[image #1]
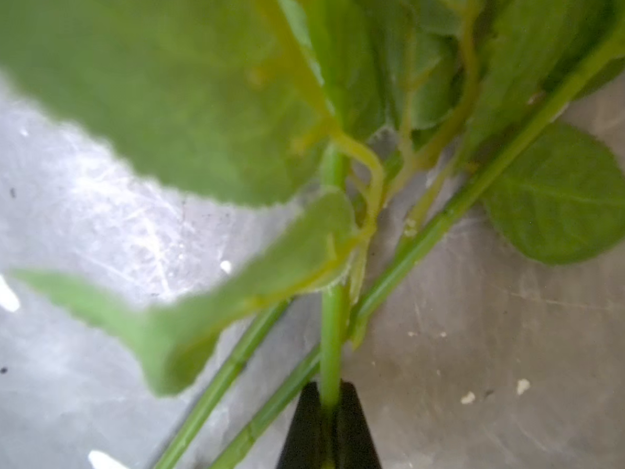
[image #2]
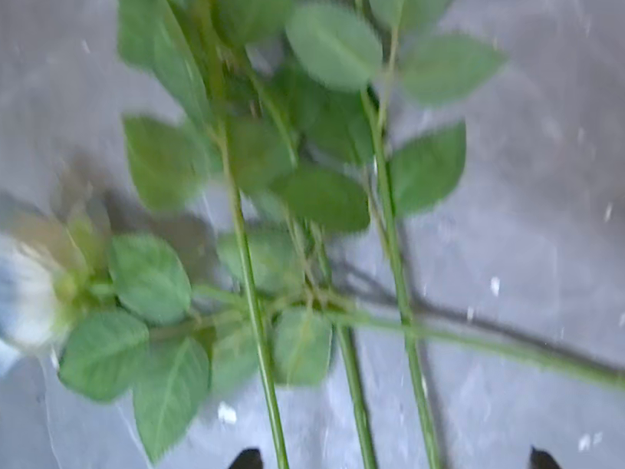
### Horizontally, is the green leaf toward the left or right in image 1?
right

